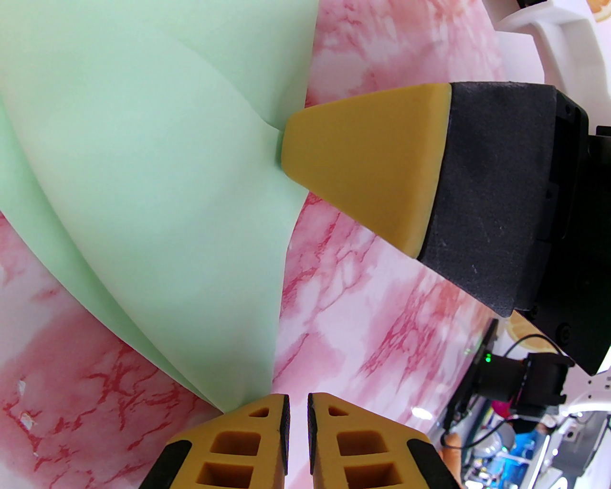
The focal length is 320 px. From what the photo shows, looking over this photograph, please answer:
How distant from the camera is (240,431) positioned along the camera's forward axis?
68 millimetres

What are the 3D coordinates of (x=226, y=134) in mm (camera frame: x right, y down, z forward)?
(-16, -26, 72)

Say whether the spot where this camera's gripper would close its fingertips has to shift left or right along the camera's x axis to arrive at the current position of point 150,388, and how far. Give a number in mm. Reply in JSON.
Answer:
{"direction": "left", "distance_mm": 30}

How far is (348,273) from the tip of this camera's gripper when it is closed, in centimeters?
4.9

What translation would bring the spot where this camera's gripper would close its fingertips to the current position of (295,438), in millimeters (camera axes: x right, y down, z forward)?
(5, 28, 17)

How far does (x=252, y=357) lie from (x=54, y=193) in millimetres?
66

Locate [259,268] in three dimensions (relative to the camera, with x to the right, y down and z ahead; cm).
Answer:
(-0.9, 0.6, 8.4)

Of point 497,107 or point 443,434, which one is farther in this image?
point 443,434

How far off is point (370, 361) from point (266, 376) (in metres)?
0.066

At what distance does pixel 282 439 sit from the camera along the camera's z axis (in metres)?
0.070

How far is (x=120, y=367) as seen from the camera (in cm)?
6.1

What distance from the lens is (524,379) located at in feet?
0.967

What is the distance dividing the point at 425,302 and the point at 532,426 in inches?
11.38

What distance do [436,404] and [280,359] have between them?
0.234 m

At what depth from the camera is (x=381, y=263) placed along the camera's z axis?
5.20 inches

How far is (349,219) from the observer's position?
0.112m

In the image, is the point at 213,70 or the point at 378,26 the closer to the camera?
the point at 213,70

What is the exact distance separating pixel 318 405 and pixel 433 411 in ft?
0.776

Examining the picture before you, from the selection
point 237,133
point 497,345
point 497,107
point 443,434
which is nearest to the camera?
point 497,107

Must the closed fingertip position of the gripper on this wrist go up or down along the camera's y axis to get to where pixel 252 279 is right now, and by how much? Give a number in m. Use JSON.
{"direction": "up", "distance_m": 0.037}

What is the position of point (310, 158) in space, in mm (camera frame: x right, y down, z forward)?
(3, -20, 72)

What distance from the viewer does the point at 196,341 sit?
74 mm

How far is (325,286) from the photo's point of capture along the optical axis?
0.353 ft

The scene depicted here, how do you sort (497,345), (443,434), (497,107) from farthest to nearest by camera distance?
(497,345) > (443,434) > (497,107)

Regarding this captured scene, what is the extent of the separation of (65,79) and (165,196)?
3.6cm

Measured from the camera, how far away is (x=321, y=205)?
10.1 centimetres

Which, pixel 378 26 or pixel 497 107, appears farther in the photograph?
pixel 378 26
